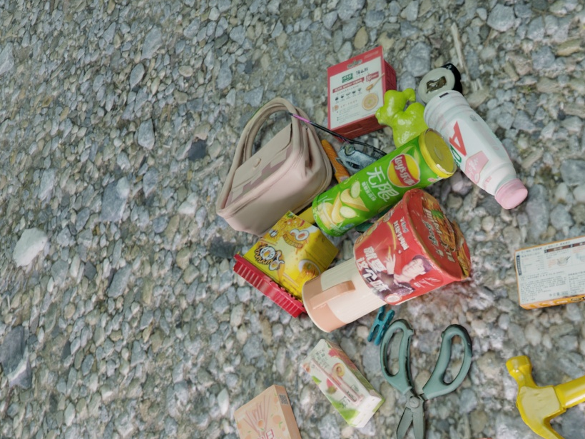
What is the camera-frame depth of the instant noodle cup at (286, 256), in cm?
99.5
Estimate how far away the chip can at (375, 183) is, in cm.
93.2
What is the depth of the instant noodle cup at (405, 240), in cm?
87.5
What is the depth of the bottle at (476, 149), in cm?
91.4
